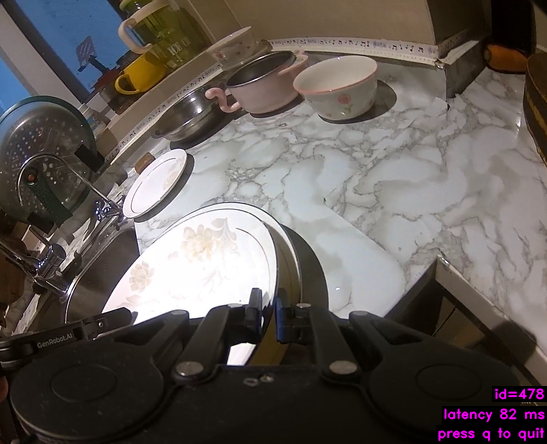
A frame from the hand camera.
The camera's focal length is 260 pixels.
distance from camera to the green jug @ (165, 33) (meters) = 0.44
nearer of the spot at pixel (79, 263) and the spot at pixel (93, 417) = spot at pixel (93, 417)
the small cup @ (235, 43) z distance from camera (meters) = 0.43
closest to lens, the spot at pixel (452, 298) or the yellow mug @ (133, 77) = spot at pixel (452, 298)
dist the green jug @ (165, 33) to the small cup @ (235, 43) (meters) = 0.19
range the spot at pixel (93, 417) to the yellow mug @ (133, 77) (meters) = 0.64
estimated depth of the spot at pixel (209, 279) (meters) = 0.20
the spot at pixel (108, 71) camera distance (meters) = 0.45
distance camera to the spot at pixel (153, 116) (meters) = 0.53
